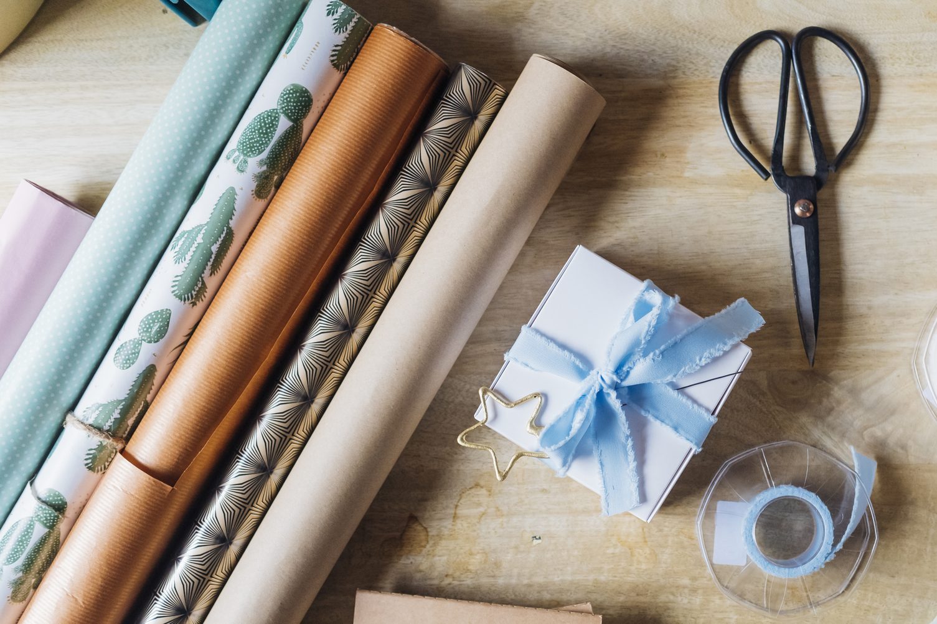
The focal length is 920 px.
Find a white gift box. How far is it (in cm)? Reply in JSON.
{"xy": [589, 337], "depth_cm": 49.1}
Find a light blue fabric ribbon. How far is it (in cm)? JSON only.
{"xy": [632, 386], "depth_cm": 48.8}
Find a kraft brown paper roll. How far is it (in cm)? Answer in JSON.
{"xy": [242, 335], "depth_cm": 48.1}
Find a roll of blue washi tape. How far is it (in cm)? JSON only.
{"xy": [788, 527], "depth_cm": 51.4}
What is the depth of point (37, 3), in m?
0.55
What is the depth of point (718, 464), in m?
0.53
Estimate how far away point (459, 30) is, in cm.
54.1
